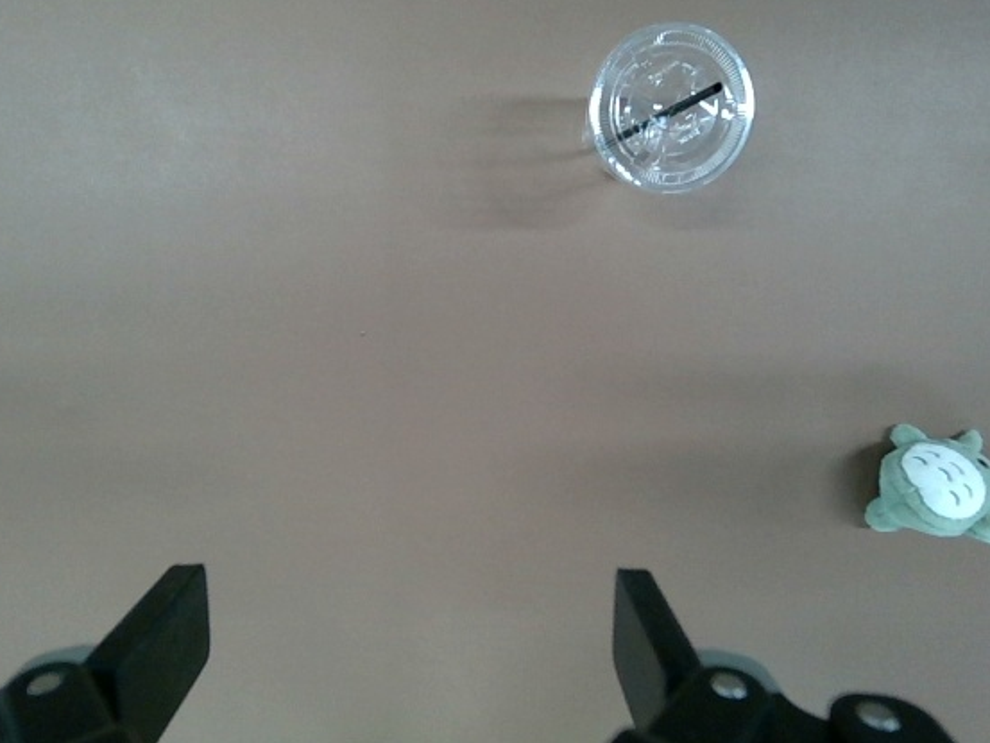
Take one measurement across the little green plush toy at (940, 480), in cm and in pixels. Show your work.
True size ≈ 7.6 cm
Opposite edges: (935, 533), (945, 439)
Size in pixels = √((945 - 935)² + (533 - 439)²) = 95 px
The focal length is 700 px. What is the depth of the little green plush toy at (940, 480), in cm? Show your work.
Depth = focal length × true size / size in pixels = 700 × 7.6 / 95 = 56.0 cm
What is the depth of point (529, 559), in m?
0.611
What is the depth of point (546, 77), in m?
0.543
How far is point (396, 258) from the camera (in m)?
0.568
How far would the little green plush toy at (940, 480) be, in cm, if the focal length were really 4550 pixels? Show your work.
Depth = focal length × true size / size in pixels = 4550 × 7.6 / 95 = 364.0 cm
